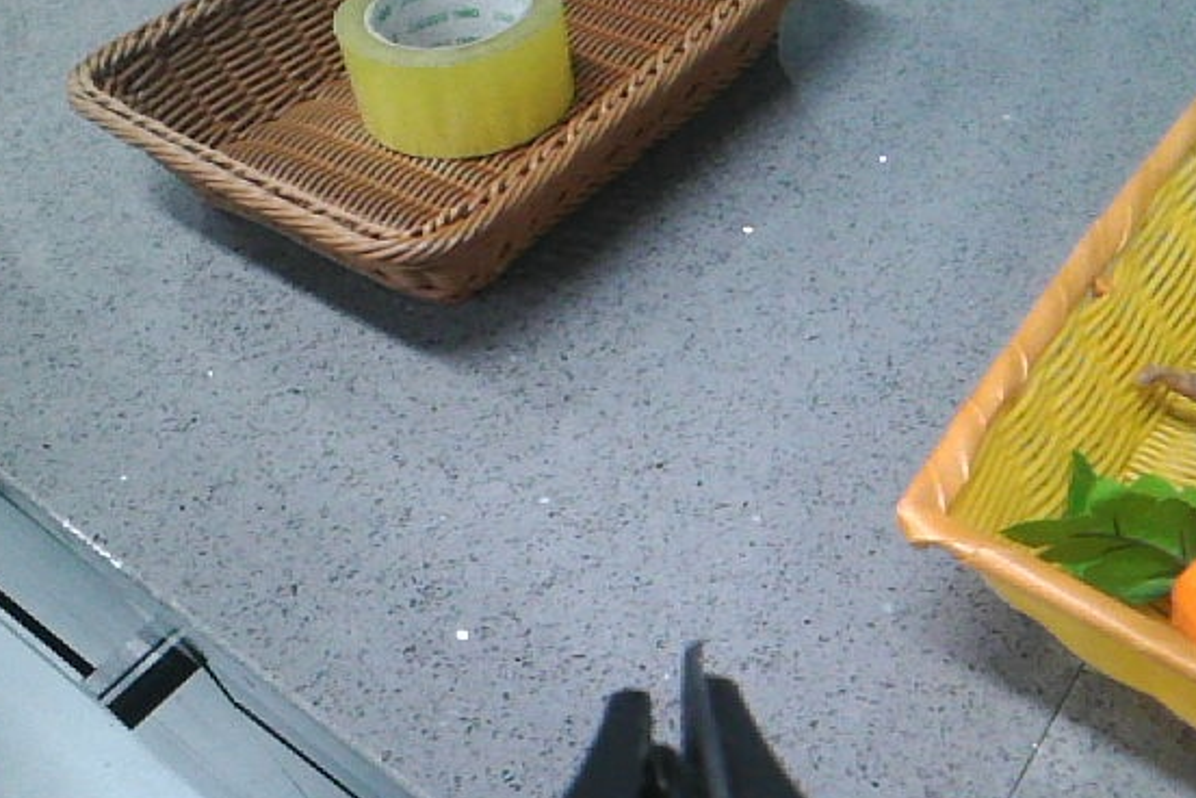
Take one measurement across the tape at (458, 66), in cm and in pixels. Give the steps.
Actual span ≈ 10.6 cm
Edges: (347, 69), (570, 69)
Apparent span = 570 - 347 = 223 px
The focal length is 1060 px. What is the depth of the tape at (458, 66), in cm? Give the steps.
Depth = focal length * actual span / apparent span = 1060 * 10.6 / 223 = 50.4 cm
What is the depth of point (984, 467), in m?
0.32
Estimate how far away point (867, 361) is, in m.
0.44
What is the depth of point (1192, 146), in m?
0.42
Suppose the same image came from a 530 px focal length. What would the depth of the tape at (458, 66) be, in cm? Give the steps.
Depth = focal length * actual span / apparent span = 530 * 10.6 / 223 = 25.2 cm
